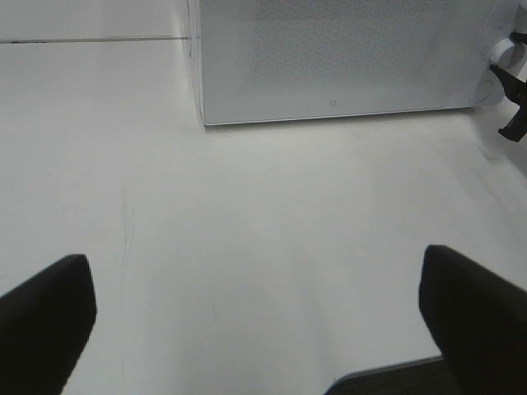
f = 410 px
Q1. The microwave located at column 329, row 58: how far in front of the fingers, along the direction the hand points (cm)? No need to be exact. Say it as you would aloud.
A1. Forty-one centimetres

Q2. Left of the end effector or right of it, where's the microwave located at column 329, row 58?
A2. Right

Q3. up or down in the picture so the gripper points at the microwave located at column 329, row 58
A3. Up

